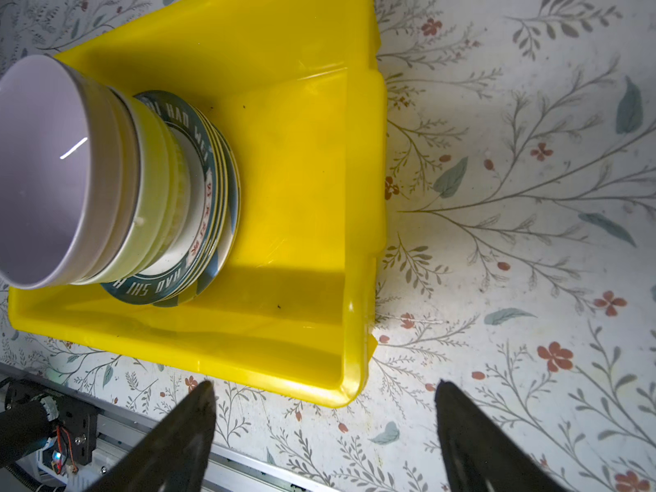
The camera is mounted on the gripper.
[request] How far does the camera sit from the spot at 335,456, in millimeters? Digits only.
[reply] 248
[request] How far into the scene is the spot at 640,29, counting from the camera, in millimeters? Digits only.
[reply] 174
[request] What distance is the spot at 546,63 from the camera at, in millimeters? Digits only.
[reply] 192
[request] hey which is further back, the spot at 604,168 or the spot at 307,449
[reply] spot at 307,449
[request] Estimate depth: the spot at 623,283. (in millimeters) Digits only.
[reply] 176
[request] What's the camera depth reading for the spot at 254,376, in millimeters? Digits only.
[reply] 165
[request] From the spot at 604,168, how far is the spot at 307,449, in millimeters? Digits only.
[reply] 311
